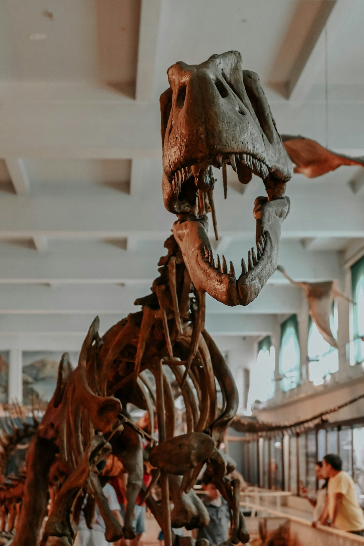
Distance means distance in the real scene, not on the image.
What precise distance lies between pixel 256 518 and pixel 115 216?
5.19 m

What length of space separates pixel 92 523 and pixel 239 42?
4.93 metres

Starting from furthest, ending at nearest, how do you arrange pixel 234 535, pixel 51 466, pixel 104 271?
pixel 104 271 > pixel 51 466 > pixel 234 535

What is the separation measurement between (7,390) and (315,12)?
2239 cm

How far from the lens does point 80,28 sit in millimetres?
6938

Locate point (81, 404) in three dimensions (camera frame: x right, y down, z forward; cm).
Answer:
(-48, 63, 335)

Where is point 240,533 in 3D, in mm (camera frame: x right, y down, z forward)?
(275, 1227, 3289)

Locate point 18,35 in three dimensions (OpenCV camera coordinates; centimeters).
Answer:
(-164, -238, 699)

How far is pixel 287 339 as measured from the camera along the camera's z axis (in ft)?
77.8

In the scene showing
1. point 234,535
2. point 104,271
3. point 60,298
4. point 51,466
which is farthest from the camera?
point 60,298

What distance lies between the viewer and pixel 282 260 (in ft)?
52.4

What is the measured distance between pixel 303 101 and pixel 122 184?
165 inches

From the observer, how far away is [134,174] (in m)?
10.5

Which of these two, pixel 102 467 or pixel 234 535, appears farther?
pixel 102 467

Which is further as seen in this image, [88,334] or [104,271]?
[104,271]

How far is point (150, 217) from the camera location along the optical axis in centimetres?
1149

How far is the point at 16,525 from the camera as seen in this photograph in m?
4.44

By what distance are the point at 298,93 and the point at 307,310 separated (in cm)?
1288

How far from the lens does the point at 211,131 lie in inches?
87.0

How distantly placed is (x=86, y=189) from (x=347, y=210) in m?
4.45

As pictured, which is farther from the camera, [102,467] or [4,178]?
[4,178]

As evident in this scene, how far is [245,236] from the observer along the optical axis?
47.5 feet

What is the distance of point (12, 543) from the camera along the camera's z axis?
4.43m
